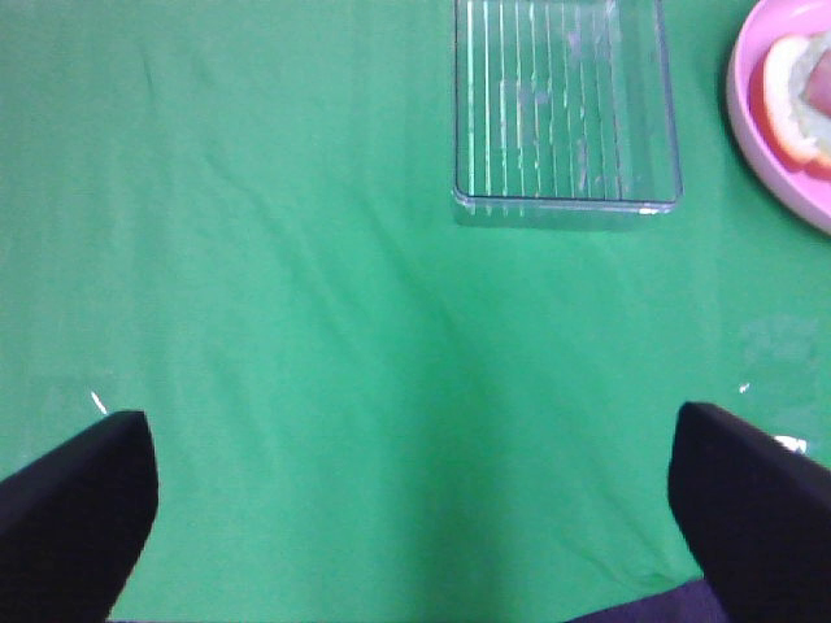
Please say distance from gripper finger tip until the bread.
0.425 m
